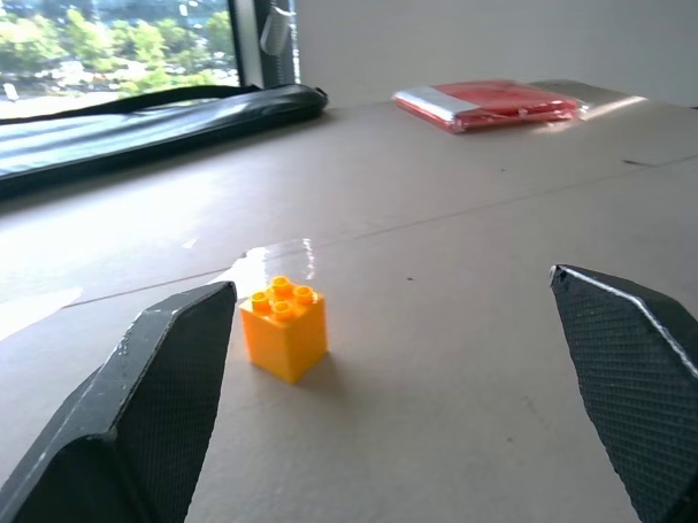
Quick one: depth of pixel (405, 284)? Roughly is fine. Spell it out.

twelve inches

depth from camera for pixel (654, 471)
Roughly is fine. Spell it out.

three inches

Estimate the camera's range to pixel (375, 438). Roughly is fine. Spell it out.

eight inches

